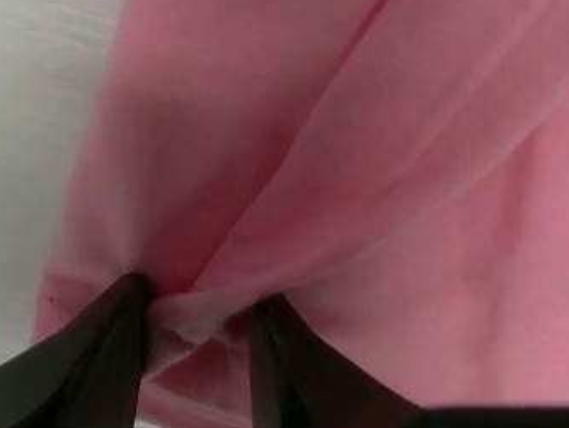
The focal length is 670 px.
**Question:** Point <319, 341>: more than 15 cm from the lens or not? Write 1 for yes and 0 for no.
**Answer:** 0

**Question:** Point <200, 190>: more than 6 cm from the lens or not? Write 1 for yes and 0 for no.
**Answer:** 1

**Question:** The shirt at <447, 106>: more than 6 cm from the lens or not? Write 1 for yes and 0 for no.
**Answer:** 1

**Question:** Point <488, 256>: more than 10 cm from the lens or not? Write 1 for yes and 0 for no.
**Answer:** 1

